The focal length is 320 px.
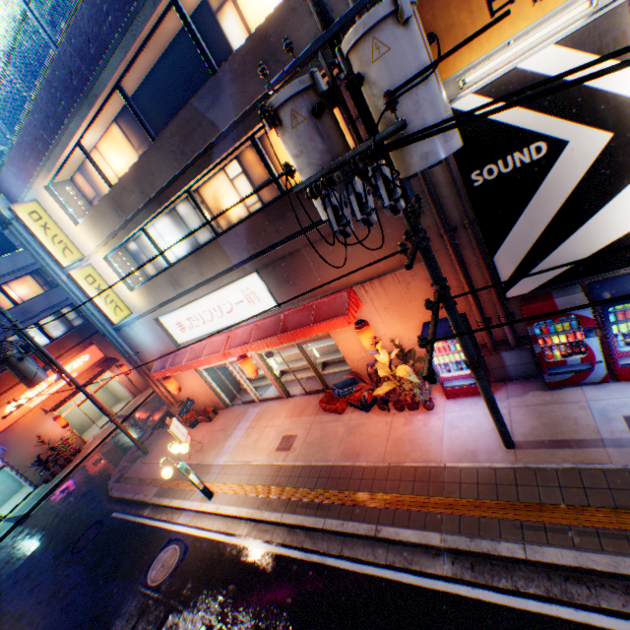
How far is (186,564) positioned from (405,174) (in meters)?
11.1

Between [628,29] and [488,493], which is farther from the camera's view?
[488,493]

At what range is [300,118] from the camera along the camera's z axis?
3908mm

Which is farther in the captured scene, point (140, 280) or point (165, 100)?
point (140, 280)

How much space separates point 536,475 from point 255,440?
8829 mm

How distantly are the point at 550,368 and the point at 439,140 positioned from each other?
20.6 ft

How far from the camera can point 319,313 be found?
9.14 metres

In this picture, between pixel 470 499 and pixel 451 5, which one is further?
pixel 470 499

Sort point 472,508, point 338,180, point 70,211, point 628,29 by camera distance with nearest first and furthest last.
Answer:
point 338,180
point 628,29
point 472,508
point 70,211

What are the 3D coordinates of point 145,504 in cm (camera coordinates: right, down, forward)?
(-666, 743, 1236)

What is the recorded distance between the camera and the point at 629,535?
188 inches

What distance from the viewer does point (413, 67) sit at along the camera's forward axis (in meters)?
3.29

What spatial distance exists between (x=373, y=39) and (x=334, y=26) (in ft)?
3.59

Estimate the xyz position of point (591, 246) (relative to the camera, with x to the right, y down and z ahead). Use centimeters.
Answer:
(543, -135, 620)

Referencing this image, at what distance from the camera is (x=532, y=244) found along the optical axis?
21.5 feet

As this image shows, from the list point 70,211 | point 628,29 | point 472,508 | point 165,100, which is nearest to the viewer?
point 628,29

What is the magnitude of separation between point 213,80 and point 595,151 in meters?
7.86

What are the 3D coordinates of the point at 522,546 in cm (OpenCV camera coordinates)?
(349, 390, 530)

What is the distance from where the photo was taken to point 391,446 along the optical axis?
840cm

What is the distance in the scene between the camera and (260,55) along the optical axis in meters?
6.66

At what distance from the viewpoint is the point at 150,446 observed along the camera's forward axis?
16.1 meters

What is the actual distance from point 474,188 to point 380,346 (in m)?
4.32

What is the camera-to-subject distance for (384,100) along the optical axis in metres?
2.90
